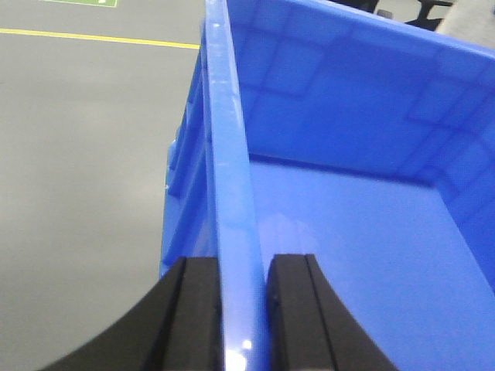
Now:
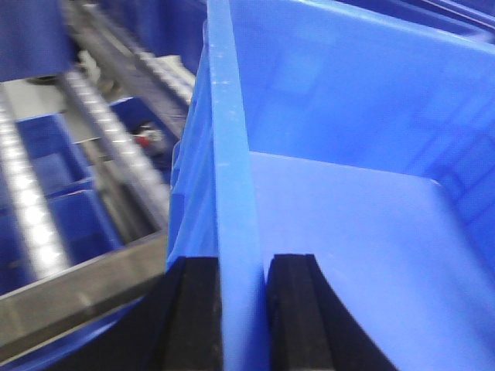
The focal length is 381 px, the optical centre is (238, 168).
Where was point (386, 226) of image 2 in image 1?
[376, 222]
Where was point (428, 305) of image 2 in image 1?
[415, 297]
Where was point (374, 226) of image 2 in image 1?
[365, 222]
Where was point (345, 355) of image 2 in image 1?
on the gripper
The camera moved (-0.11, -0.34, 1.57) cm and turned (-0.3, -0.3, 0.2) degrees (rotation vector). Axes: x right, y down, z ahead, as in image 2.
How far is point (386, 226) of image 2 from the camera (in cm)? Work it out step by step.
In image 1: (376, 222)
Lens distortion: small
Without the rotation = (376, 222) rotated by (0.3, 0.3, -0.2) degrees = (378, 220)
Disparity in x = 378 - 386 = -8 px, too small to triangulate
Depth by eye: about 37.1 cm
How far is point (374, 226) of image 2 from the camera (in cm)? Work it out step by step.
In image 1: (365, 222)
Lens distortion: small
Without the rotation = (365, 222) rotated by (0.3, 0.3, -0.2) degrees = (367, 220)
Disparity in x = 367 - 374 = -7 px, too small to triangulate
Depth by eye: about 36.6 cm
